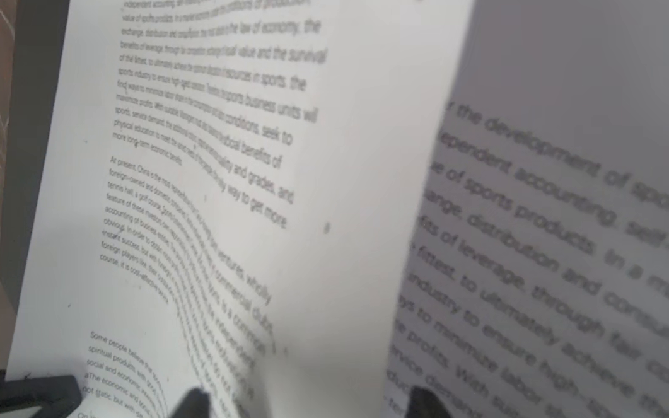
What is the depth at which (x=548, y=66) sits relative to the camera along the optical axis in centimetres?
8.6

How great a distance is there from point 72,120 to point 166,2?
0.10m

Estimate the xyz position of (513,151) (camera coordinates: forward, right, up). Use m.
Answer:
(0.092, 0.037, 0.012)

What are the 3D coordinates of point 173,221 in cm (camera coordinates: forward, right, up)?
(16.4, -6.4, -0.4)

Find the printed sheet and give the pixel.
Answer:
[240,79]

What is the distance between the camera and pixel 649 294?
82mm

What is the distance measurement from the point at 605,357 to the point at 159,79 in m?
0.16

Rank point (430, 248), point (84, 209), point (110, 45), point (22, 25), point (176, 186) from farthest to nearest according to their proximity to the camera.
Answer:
point (22, 25), point (84, 209), point (110, 45), point (176, 186), point (430, 248)

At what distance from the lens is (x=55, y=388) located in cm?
19.7

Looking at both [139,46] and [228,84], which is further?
[139,46]

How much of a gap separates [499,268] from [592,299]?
1.7cm

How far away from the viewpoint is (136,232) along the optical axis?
0.607ft

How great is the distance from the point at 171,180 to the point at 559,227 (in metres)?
0.13

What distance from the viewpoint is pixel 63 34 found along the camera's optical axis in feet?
0.73

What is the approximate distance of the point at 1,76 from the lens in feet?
0.99

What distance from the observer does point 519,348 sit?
9.7cm

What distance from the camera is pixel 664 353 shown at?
0.271 feet

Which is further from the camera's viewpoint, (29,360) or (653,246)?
(29,360)
